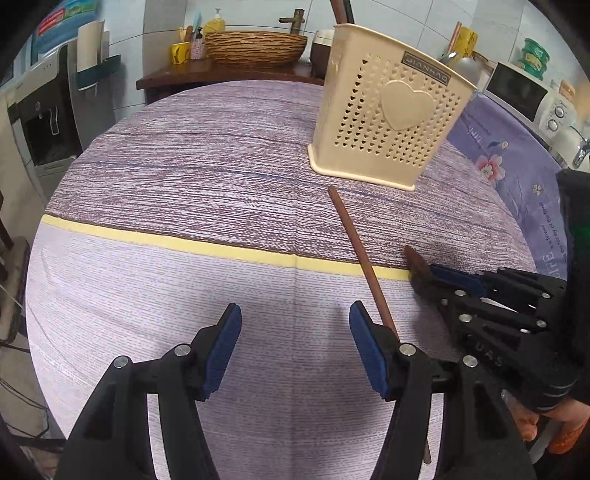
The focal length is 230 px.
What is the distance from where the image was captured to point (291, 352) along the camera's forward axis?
0.120 meters

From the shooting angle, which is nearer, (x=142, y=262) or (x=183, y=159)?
(x=142, y=262)

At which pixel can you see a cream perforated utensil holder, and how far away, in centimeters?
(390, 122), 17.0 centimeters

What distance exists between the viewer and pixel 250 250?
156 millimetres

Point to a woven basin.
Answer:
(254, 46)

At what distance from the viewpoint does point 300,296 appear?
14.2 centimetres

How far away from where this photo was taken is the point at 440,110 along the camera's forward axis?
151 mm

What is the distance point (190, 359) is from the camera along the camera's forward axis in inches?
2.76

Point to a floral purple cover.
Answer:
(516, 155)

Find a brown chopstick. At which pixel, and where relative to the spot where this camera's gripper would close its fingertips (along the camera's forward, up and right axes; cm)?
(359, 254), offset (3.6, 3.0, 4.8)

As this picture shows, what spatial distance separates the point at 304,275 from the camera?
0.498ft

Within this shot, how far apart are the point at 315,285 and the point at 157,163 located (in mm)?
201

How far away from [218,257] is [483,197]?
0.427 m

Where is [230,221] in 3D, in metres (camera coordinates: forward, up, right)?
(0.168, 0.020, -0.050)

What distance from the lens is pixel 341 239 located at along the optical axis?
0.578ft

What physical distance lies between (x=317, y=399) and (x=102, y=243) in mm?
191

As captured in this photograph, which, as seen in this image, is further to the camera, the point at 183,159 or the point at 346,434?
the point at 183,159

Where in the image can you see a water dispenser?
(40, 122)

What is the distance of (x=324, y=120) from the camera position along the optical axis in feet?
0.607

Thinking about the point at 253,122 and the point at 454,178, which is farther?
the point at 454,178

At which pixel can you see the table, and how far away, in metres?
[184,177], 0.188 metres

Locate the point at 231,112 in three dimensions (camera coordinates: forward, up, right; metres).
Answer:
(0.287, 0.203, -0.096)

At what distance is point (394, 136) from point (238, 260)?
7.06 inches
